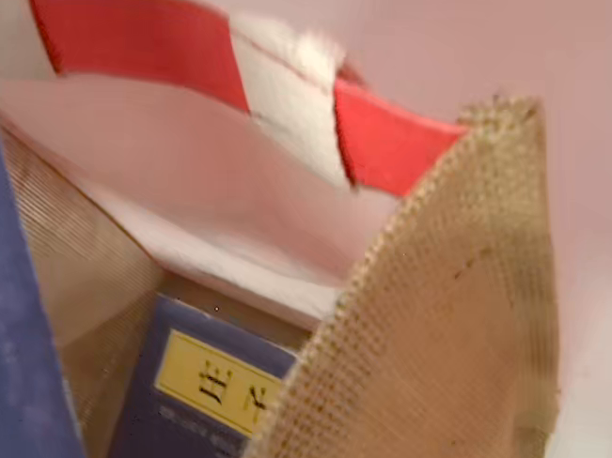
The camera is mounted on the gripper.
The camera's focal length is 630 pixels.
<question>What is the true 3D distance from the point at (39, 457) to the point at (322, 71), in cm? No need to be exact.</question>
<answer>As the crow flies, the point at (39, 457) to the point at (322, 71) is 10 centimetres.</answer>
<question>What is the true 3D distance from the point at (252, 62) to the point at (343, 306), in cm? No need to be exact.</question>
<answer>As the crow flies, the point at (252, 62) to the point at (343, 306) is 6 centimetres.</answer>
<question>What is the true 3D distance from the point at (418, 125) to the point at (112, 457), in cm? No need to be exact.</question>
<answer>As the crow flies, the point at (418, 125) to the point at (112, 457) is 28 centimetres.</answer>
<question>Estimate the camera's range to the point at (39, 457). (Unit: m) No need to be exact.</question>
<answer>The point at (39, 457) is at a depth of 0.13 metres.</answer>
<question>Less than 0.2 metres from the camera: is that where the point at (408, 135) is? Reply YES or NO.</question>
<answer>YES</answer>
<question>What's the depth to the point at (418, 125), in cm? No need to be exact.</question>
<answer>The distance between the lens and the point at (418, 125) is 11 centimetres.</answer>
